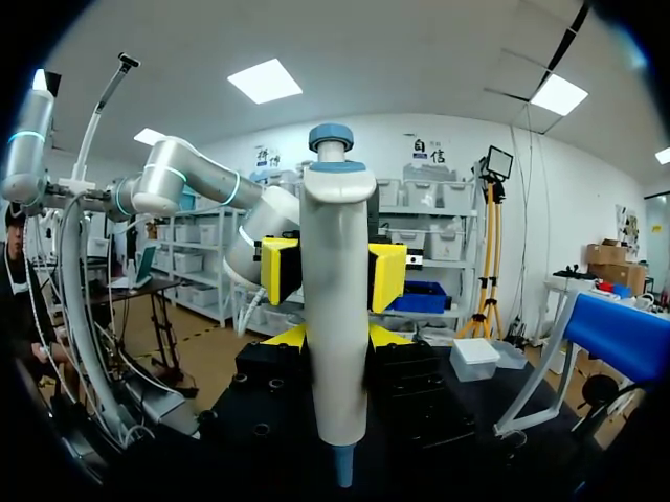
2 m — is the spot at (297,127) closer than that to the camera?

Nope

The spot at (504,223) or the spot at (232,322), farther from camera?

I'd go with the spot at (232,322).

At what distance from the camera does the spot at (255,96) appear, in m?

About 1.89 m from the camera.

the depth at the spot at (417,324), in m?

Somewhere near 1.97 m.

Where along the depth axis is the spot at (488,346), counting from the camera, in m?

The spot at (488,346) sits about 0.44 m away.

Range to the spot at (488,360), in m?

Approximately 0.39 m.

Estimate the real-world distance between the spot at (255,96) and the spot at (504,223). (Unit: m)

Around 3.06 m.

